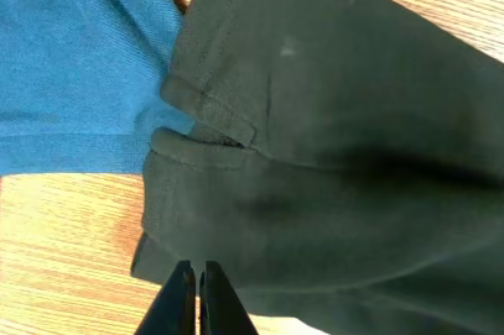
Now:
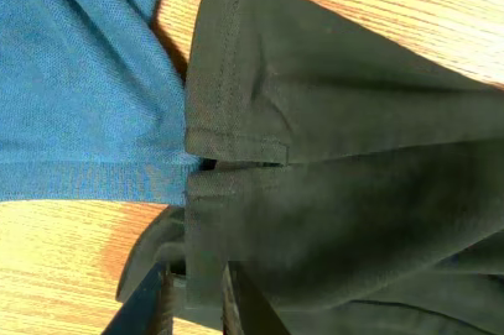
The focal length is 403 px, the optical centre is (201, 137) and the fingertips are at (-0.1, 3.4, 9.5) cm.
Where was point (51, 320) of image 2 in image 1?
[65, 295]
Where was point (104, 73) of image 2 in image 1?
[121, 40]
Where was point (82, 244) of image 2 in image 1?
[96, 219]
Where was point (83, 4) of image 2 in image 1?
out of view
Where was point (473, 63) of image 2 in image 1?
out of view
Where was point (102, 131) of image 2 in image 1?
[117, 102]
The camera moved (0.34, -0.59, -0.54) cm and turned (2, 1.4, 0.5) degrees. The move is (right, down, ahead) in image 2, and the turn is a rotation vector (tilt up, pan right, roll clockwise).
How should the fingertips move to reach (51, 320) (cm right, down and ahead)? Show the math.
Same point in image 1: (65, 295)
Lens distortion: small
Without the rotation = (65, 295) rotated by (-2, -1.4, -0.5) degrees = (53, 314)
Shift in y = 314 - 320 = -6 px, too small to triangulate
Depth ≈ 22.7 cm
Right of the camera = (x - centre x) × depth / focal length = (51 - 201) × 22.7 / 403 = -8.4 cm
Down from the camera = (y - centre y) × depth / focal length = (320 - 137) × 22.7 / 403 = 10.3 cm
Offset = (right, down, depth) - fingertips = (-8.4, 10.3, 22.7) - (-0.1, 3.4, 9.5) = (-8.3, 6.9, 13.2) cm
Between the fingers? no
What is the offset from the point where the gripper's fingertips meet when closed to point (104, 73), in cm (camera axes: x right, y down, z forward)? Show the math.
Same point in image 1: (121, 40)
Lens distortion: small
Without the rotation = (121, 40) rotated by (-2, -1.4, -0.5) degrees = (111, 55)
Shift in y = 55 - 73 = -18 px
Pixels from centre = 55 - 137 = -82 px
Depth = (focal length × move down - pixels from centre × move ahead) / shift = (403 × (-0.59) - (-82) × (-0.54)) / (-18) = (-237.77 - 44.28) / (-18) = -282.05 / (-18) = 15.7 cm
Right of the camera = (x - centre x) × depth / focal length = (104 - 201) × 15.7 / 403 = -3.8 cm
Down from the camera = (y - centre y) × depth / focal length = (73 - 137) × 15.7 / 403 = -2.5 cm
Offset = (right, down, depth) - fingertips = (-3.8, -2.5, 15.7) - (-0.1, 3.4, 9.5) = (-3.7, -5.9, 6.2) cm
Between the fingers? no
